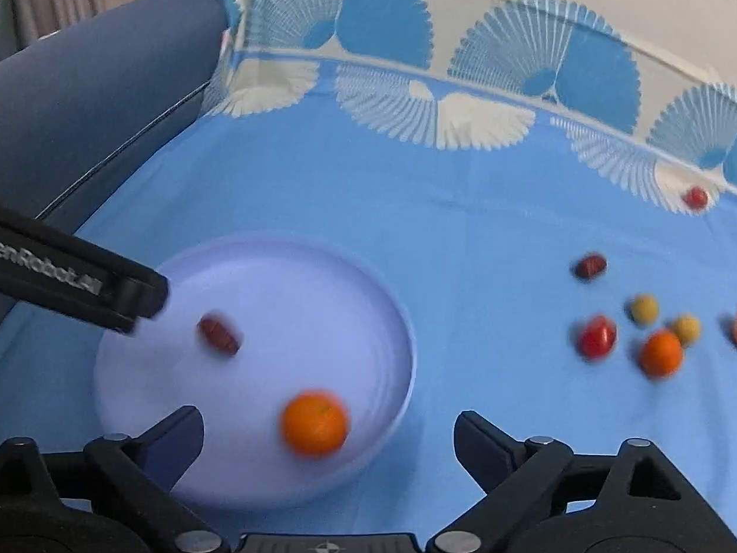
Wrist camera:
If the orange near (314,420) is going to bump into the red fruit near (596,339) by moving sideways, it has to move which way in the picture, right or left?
right

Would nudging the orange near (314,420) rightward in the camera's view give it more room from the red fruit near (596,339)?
no

